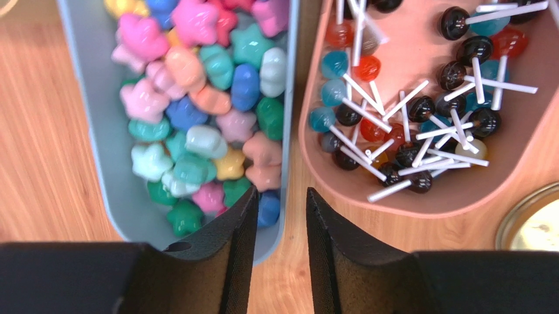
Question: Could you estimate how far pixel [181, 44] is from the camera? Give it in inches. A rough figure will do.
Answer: 5

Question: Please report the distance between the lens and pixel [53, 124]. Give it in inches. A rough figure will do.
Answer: 8

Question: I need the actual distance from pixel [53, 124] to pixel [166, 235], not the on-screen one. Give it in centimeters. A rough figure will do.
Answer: 11

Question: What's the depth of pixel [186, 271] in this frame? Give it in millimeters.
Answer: 43

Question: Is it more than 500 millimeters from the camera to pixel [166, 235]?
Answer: no

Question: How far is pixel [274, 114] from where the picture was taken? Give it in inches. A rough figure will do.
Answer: 6

